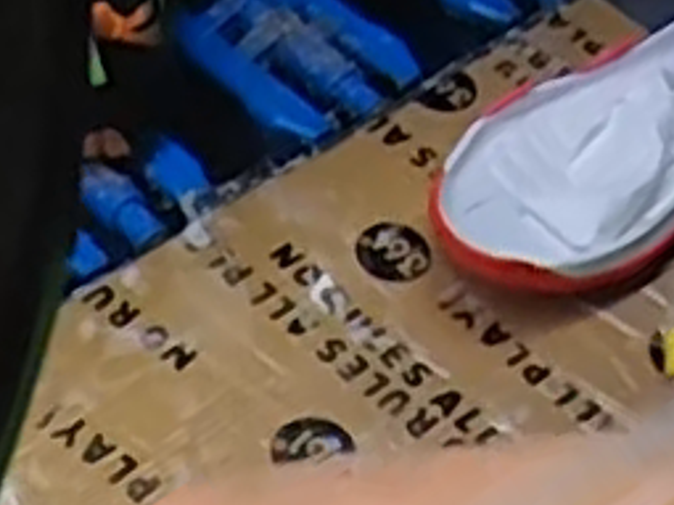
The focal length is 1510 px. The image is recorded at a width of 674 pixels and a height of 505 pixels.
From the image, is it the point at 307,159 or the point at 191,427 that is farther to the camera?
the point at 307,159

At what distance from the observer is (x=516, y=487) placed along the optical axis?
28.2cm

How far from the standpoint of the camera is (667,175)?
0.664 metres

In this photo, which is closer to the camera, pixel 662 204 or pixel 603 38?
pixel 662 204

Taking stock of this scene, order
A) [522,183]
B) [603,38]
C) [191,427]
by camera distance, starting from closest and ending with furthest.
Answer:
[191,427]
[522,183]
[603,38]

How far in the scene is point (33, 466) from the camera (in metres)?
0.573

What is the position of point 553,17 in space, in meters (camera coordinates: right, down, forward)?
(0.106, -0.115, 0.742)

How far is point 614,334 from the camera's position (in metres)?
0.631

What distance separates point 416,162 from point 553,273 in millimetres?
99

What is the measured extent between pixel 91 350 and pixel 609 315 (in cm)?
21.7

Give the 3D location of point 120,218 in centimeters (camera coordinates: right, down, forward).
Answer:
(-9.9, -1.6, 68.7)

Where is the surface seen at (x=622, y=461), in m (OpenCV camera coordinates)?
(0.055, 0.040, 0.292)

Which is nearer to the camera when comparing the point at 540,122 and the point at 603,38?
the point at 540,122

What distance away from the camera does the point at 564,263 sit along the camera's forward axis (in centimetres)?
62.5

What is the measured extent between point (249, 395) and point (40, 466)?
86mm

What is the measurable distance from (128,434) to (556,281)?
0.184 m

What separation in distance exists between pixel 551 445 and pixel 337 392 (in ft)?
1.024

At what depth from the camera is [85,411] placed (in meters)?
0.588

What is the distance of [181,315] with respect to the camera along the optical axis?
0.620m

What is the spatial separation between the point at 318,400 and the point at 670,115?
205mm

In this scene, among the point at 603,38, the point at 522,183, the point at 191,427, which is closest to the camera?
the point at 191,427

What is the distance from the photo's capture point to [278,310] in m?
0.626

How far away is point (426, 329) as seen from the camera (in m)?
0.624
